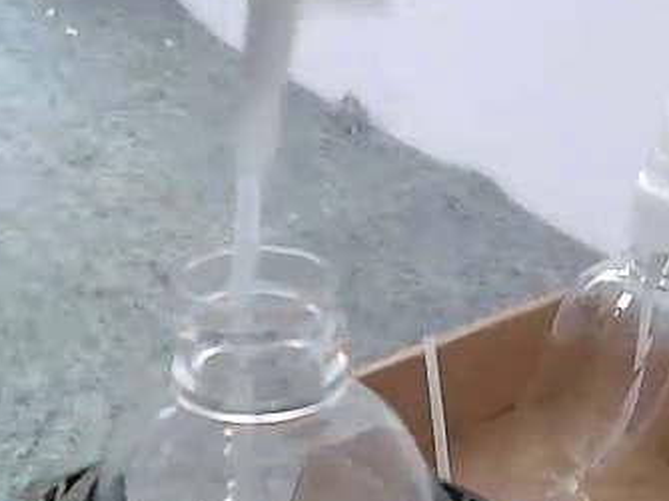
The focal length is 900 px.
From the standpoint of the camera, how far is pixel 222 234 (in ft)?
1.433

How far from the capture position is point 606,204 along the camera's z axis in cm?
51.3

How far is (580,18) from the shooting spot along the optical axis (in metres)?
0.503

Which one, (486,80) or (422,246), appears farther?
(486,80)

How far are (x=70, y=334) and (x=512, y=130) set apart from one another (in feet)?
1.002

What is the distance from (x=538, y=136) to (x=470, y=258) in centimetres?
10.3

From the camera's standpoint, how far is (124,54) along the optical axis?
617mm

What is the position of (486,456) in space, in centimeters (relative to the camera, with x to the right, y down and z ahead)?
(5.7, 7.7, 33.7)

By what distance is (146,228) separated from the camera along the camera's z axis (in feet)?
1.394

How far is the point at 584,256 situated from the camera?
50.8cm

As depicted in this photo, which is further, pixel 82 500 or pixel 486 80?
pixel 486 80

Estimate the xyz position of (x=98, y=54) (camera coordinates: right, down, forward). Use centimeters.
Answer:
(-15.9, -13.2, 60.7)

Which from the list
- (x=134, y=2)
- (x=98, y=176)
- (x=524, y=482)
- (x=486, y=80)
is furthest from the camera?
(x=134, y=2)

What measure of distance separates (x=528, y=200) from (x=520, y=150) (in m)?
0.030

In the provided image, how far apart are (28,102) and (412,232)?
23.3cm

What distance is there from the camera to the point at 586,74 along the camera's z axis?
50.7 centimetres

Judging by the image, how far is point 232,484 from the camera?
0.377 feet

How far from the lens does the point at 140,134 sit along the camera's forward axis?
514mm

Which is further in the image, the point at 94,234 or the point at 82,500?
the point at 94,234

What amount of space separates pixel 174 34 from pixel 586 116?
0.312m

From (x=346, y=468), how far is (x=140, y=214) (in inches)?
13.26

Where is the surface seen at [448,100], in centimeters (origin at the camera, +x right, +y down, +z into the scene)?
(7.0, -9.2, 56.8)

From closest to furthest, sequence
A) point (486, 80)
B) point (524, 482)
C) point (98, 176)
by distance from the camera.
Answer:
point (524, 482), point (98, 176), point (486, 80)
